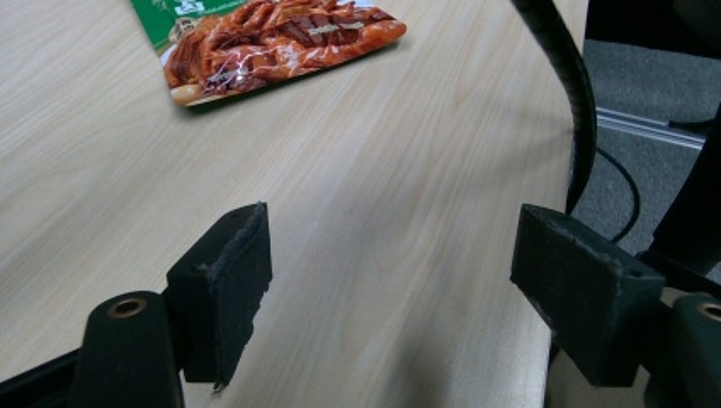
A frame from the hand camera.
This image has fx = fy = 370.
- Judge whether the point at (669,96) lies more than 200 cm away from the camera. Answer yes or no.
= No.
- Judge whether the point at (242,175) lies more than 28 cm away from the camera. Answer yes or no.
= No.
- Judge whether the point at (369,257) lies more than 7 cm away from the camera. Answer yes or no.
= Yes.
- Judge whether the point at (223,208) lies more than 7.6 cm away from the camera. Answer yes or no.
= Yes.
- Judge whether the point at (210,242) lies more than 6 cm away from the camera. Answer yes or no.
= Yes.
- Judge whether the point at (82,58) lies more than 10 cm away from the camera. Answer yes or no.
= Yes.
